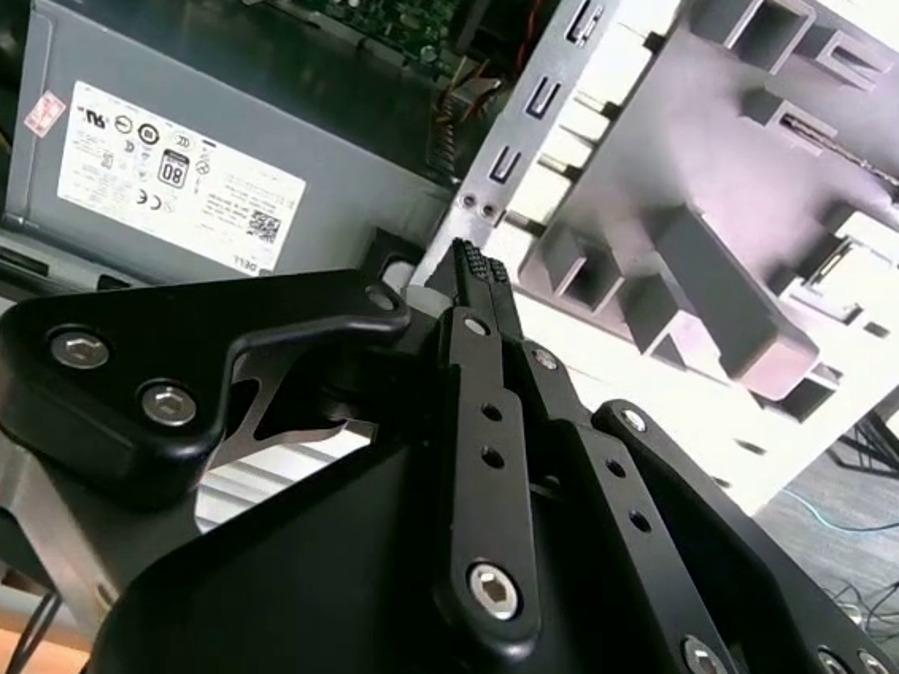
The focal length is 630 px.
longest extent of the white label @ (135,167) = 77 mm
the white label @ (135,167) camera range = 210 mm
